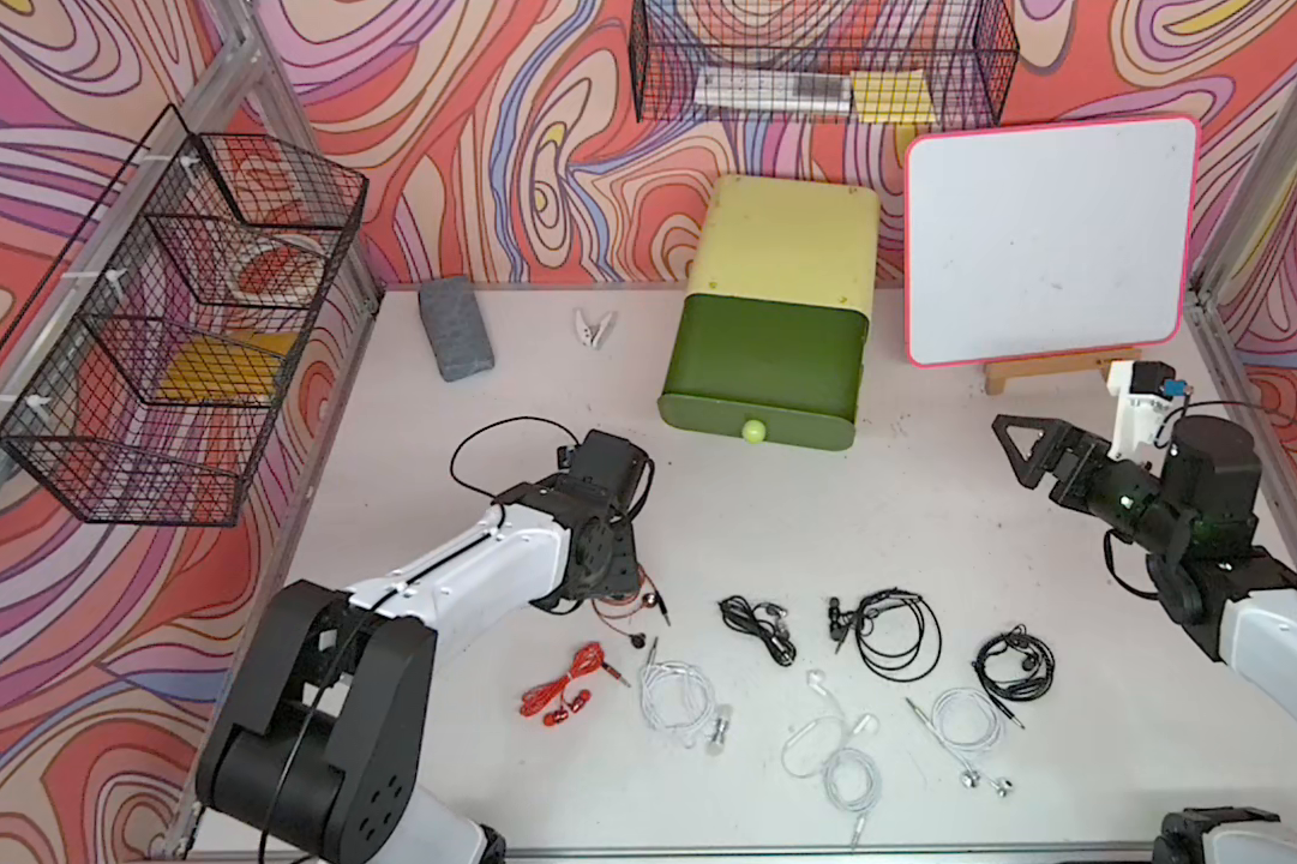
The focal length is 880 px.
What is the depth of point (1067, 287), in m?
1.059
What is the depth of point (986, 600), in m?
0.934
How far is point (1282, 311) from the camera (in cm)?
110.1
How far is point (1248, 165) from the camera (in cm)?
111.5
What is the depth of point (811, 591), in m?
0.940
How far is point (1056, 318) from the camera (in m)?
1.062
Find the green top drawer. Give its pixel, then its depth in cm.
(770, 370), 94.0 cm
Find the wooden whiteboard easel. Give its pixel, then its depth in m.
(995, 375), 1.076 m
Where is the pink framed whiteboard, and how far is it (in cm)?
(1039, 240), 102.7 cm
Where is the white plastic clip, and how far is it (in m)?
(586, 336), 1.142 m
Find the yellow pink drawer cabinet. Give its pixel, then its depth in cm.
(769, 238), 97.3 cm
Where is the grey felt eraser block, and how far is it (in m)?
(450, 309), 1.166 m
